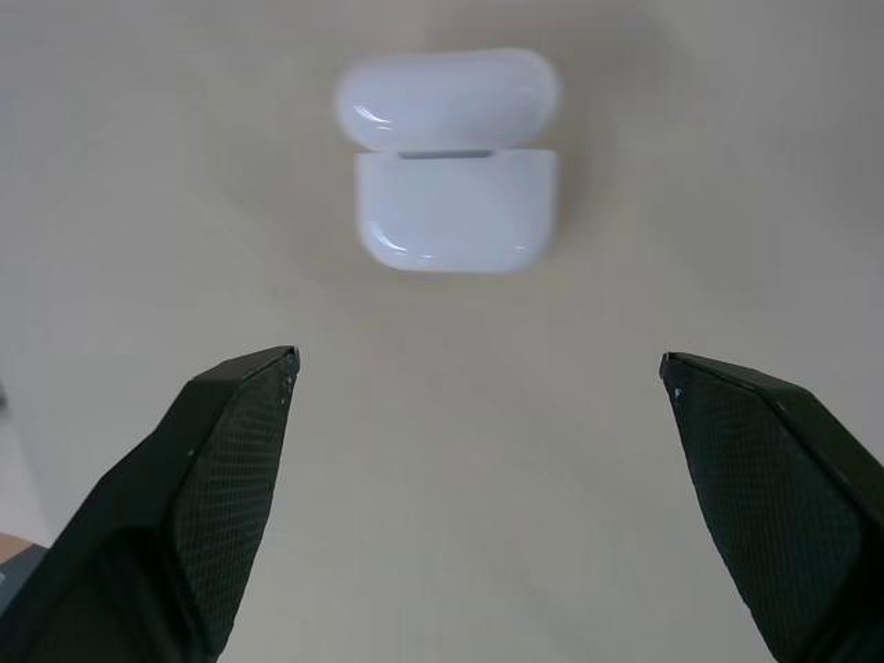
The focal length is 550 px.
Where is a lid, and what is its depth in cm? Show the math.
Position in the image: (471, 100)
Edge pixels: (337, 107), (558, 95)
Size in the image = sqrt((558 - 337)^2 + (107 - 95)^2) = 221 px
Actual size: about 4.7 cm
Depth = focal length * actual size / size in the image = 550 * 4.7 / 221 = 11.7 cm
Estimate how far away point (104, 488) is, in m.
0.06
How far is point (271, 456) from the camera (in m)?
0.09
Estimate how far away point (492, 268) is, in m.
0.12
